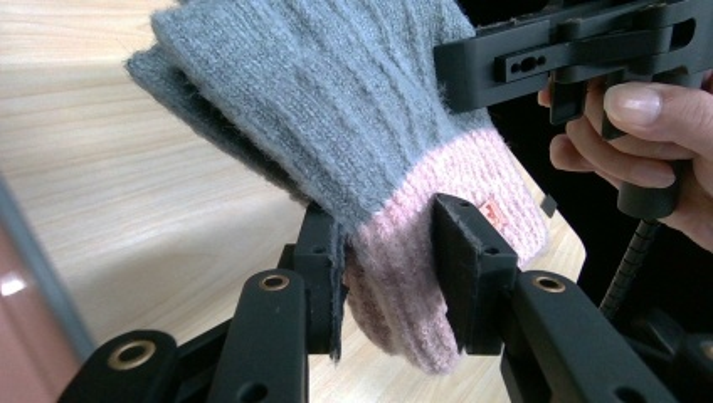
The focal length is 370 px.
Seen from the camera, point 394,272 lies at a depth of 0.088 m.
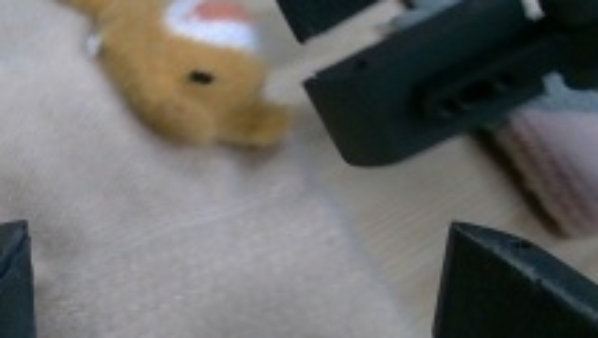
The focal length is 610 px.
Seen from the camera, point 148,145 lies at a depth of 0.128 m.
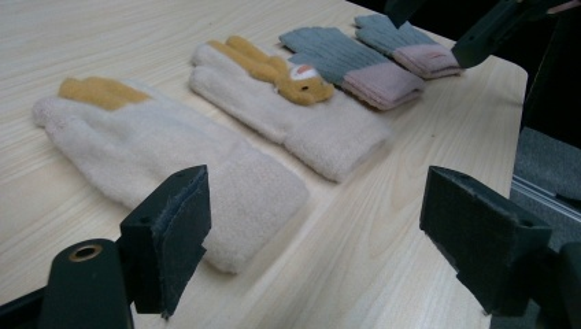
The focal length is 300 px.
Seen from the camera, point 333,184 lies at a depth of 0.208 m.
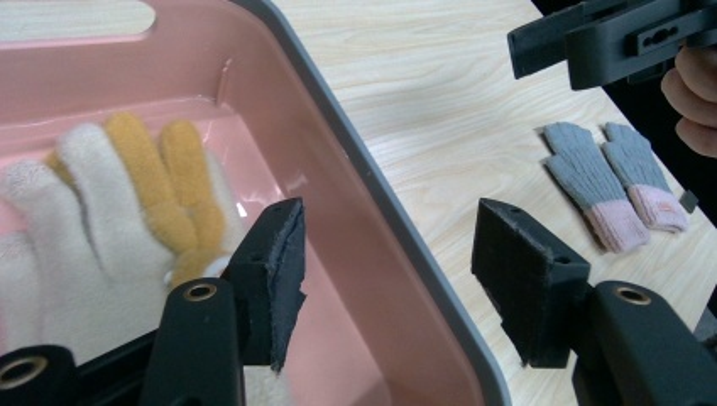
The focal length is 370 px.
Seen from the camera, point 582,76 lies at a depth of 0.145 m.
